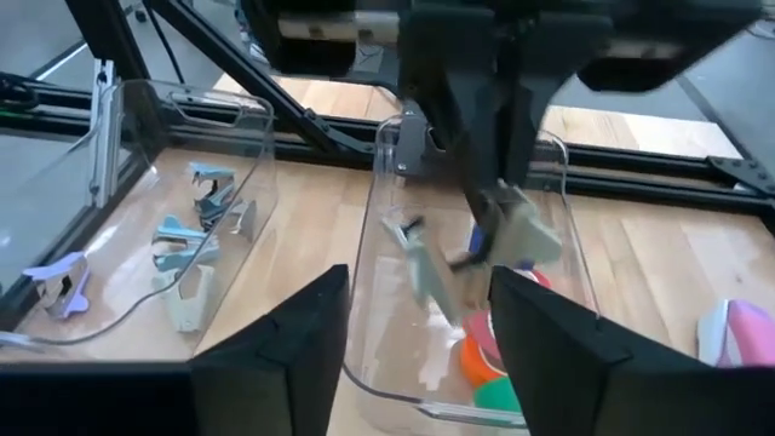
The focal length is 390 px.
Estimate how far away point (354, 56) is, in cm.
17.7
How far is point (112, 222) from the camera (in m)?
0.40
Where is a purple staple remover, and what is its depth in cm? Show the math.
Location: (61, 279)
Opposite edges: (53, 263), (71, 313)
Apparent span = √((71 − 53)² + (313 − 263)²) = 53 px
Real span ≈ 4.5 cm
Distance from the camera = focal length × real span / apparent span = 390 × 4.5 / 53 = 33.1 cm
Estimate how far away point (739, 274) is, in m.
0.39
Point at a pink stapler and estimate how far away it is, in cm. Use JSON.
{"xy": [735, 328], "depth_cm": 30.1}
